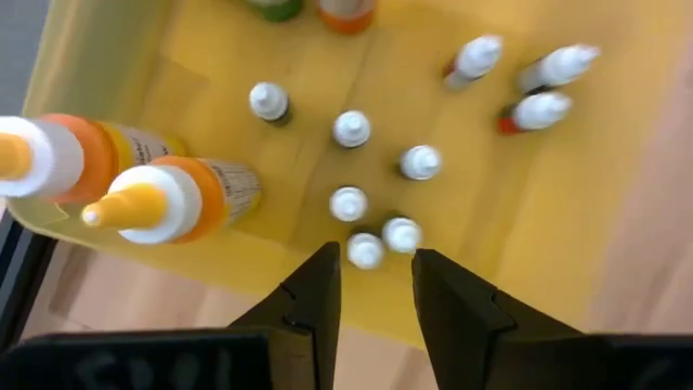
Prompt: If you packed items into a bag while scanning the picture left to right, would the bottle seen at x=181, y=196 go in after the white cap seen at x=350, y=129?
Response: no

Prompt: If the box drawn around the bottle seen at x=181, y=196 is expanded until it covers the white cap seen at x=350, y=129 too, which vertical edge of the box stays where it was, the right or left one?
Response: left

